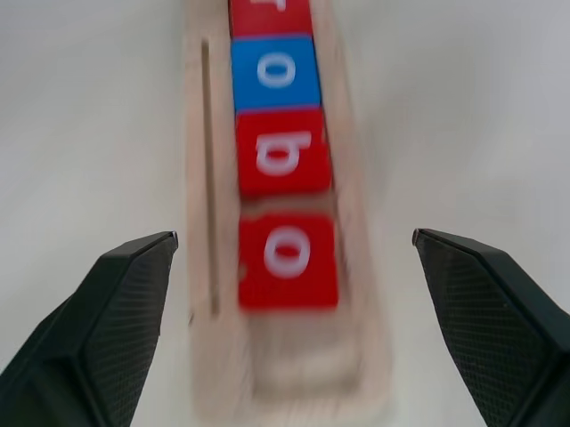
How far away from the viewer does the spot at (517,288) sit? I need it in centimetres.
6.4

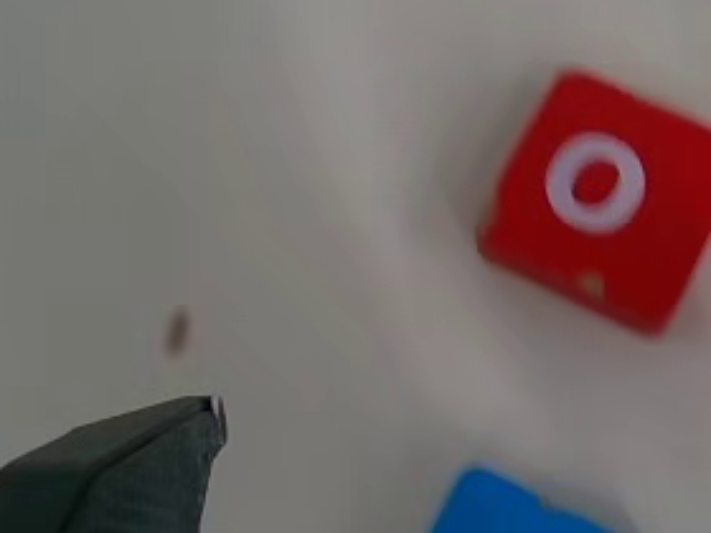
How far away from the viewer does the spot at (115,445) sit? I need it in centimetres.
8.6

